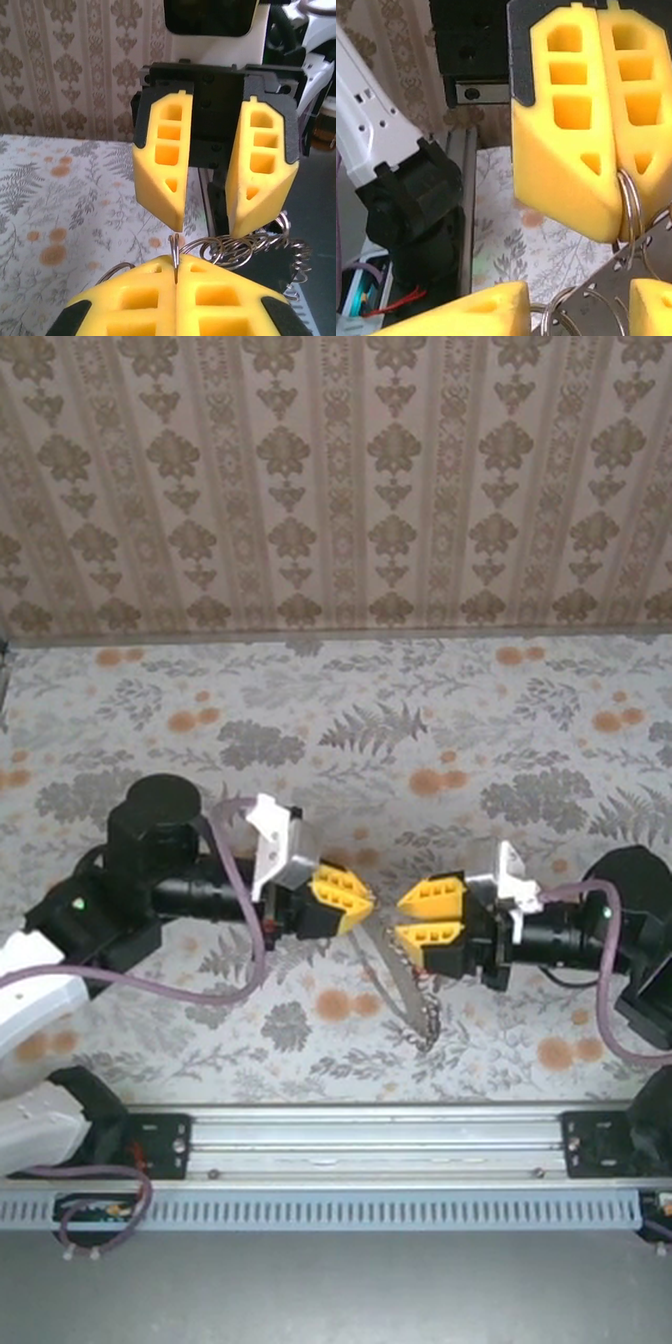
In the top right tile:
Operator: distance camera point (547, 163)
In millimetres, please.
Robot: 114 millimeters
Operator: Find out if point (411, 170) is farther than 660 millimeters from the camera
Answer yes or no.
Robot: no
Operator: Quick sanity check: point (370, 174) more than 870 millimeters out from the camera? Answer yes or no.
Robot: no
Operator: Find the depth of point (341, 102). In millimetres, please.
Robot: 418 millimeters
Operator: Using depth, how far is point (370, 174) from point (560, 102)? In millimetres, please.
Robot: 335 millimeters
Operator: Depth reading at point (487, 246)? In millimetres, please.
Robot: 554 millimeters
